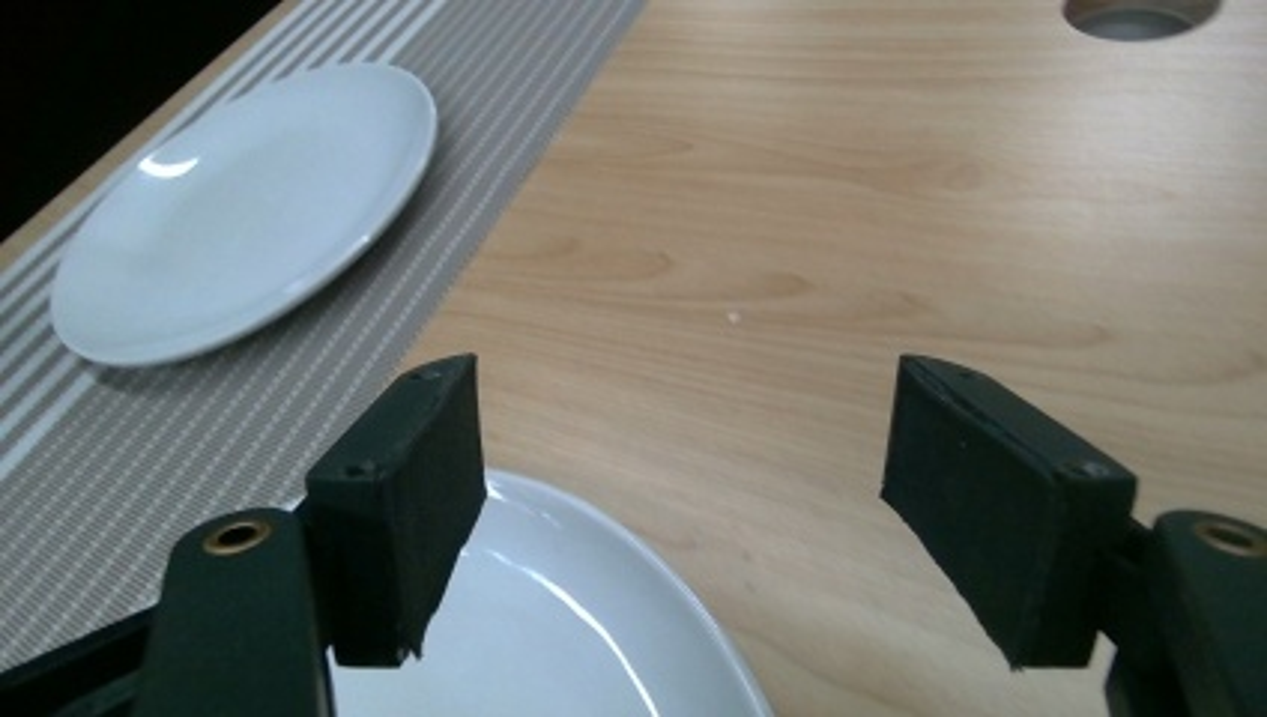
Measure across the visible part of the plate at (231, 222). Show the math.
Physical span ~ 19.7 cm
Opposite edges: (60, 337), (425, 93)
Apparent span = sqrt((425 - 60)**2 + (337 - 93)**2) = 439 px
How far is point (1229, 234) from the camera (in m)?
0.186
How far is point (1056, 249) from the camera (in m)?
0.199
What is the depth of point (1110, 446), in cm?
16.3
